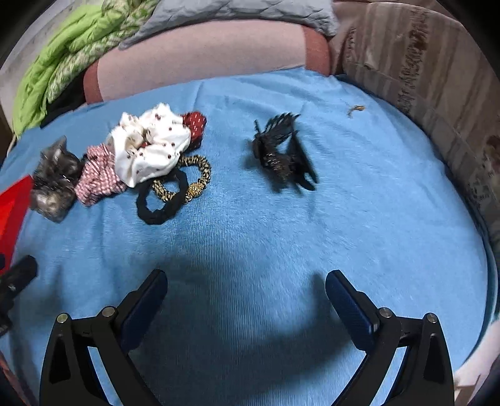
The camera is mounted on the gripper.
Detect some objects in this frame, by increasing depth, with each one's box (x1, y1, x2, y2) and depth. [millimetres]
1. black hair tie: [136, 168, 188, 225]; 146 mm
2. black hair claw clip: [252, 113, 318, 191]; 152 mm
3. pink checkered scrunchie: [75, 144, 127, 206]; 152 mm
4. white satin scrunchie: [106, 103, 191, 187]; 155 mm
5. leopard print hair tie: [152, 155, 211, 204]; 162 mm
6. red patterned scrunchie: [182, 111, 207, 151]; 199 mm

